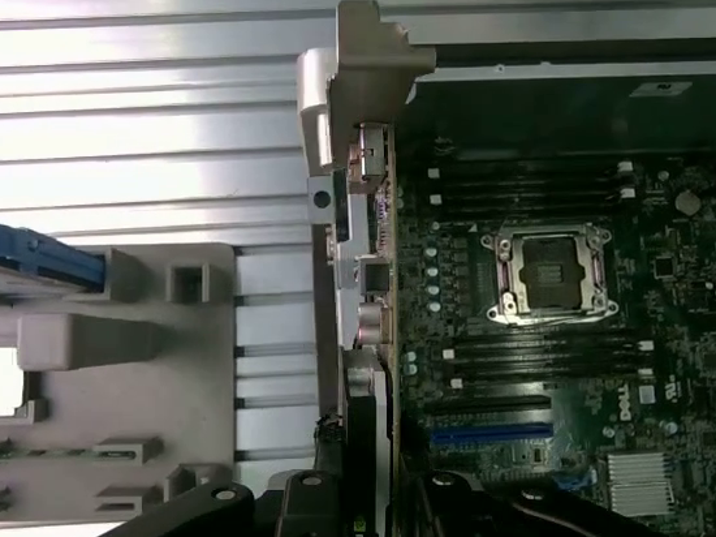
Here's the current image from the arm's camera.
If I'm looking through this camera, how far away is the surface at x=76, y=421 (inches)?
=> Close to 15in.
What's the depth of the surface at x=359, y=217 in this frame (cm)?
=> I'd say 26cm.
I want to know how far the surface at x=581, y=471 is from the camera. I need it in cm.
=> The depth is 38cm.
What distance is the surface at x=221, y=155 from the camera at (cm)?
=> I'd estimate 42cm.
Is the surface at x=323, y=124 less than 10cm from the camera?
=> Nope.
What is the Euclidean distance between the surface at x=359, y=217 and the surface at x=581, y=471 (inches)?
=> My estimate is 11in.
